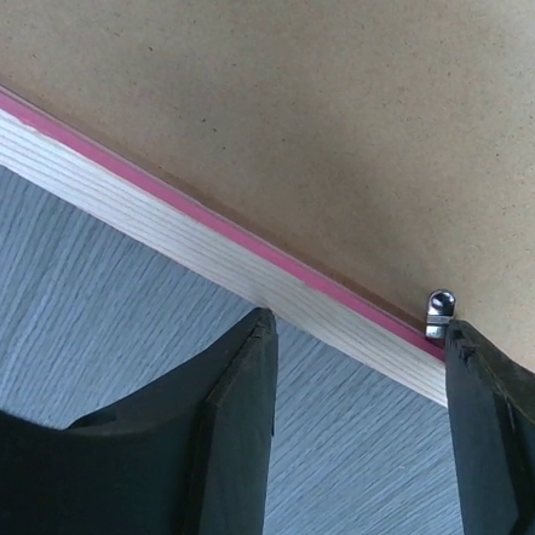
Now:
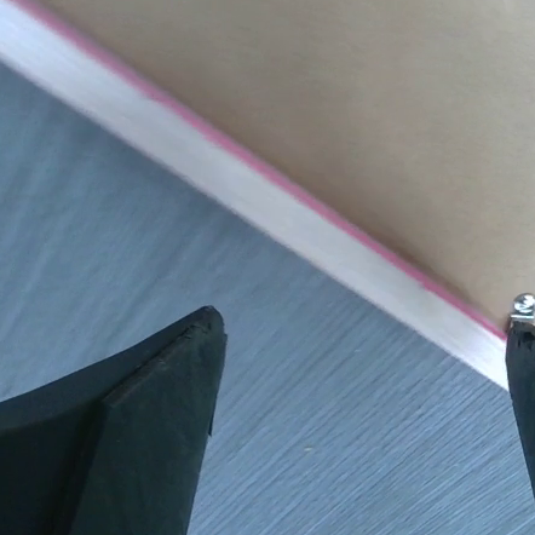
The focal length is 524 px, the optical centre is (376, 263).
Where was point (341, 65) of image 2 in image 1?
[171, 25]
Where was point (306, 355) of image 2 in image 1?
hidden
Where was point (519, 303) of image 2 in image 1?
[436, 300]
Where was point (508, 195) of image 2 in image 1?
[403, 175]
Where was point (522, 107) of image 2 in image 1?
[403, 65]
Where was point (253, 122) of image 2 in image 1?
[84, 100]
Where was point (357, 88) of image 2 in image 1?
[196, 52]
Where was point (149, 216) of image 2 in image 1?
[13, 209]
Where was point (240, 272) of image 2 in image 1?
[124, 268]
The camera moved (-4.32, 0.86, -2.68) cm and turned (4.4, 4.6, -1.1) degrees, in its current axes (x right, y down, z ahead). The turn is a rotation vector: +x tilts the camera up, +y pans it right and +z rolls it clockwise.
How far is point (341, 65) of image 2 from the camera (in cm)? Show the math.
In image 1: (171, 25)
Lens distortion: small
With the camera's turn undone = (171, 25) rotated by (-4.4, -4.6, 1.1) degrees = (133, 61)
Disparity in x = 133 - 341 = -208 px
Pixels from centre = 133 - 376 = -243 px
Depth = (focal length · move right - pixels from centre · move ahead) / disparity = (524 · (-4.32) - (-243) · (-2.68)) / (-208) = (-2263.68 - 651.24) / (-208) = -2914.92 / (-208) = 14.0 cm
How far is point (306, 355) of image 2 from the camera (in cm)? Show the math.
In image 1: hidden, so can't triangulate
Estimated depth ≈ 19.6 cm
